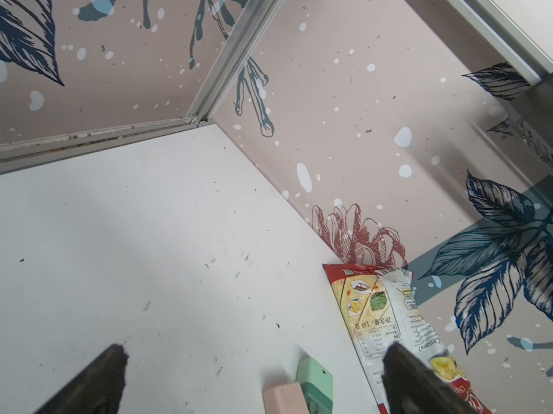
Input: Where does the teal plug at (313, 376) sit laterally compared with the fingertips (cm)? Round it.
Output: 7 cm to the right
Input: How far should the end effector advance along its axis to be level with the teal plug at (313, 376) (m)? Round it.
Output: 0.13 m
